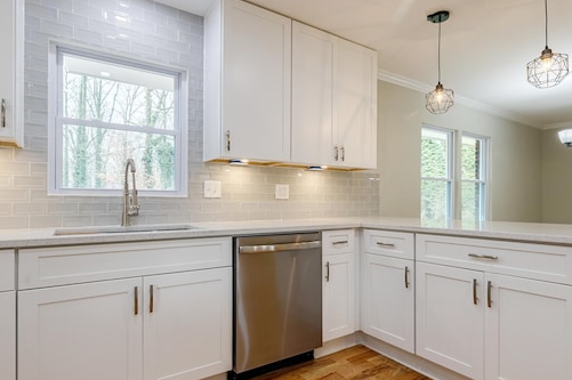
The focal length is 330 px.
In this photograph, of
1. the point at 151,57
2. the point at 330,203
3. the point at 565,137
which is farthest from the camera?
the point at 565,137

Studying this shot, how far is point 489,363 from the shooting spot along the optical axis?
1741mm

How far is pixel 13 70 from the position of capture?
155cm

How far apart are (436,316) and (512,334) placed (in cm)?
39

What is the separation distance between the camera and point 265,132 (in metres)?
2.36

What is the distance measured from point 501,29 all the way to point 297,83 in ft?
5.46

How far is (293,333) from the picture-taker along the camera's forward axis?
2074 millimetres

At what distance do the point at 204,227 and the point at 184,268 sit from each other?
338 mm

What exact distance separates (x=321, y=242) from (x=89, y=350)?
144 centimetres

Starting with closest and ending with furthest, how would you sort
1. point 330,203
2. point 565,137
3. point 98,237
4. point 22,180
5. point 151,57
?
point 98,237 → point 22,180 → point 151,57 → point 330,203 → point 565,137

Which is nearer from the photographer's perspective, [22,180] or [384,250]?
[22,180]

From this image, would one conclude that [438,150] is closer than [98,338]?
No

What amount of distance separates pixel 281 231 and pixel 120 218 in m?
1.03

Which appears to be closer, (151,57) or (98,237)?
(98,237)

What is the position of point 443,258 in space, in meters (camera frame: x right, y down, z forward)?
(0.92, 0.41, 1.96)

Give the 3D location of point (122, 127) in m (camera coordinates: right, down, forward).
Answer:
(-1.07, -0.41, 2.15)

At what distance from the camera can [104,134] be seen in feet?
6.91

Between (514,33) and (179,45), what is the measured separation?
2.60 metres

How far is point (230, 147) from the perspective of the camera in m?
2.20

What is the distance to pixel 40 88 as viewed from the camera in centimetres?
185

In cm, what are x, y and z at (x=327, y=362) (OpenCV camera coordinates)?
(28, 118, 223)

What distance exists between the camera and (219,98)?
7.23ft

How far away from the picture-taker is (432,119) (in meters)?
4.06
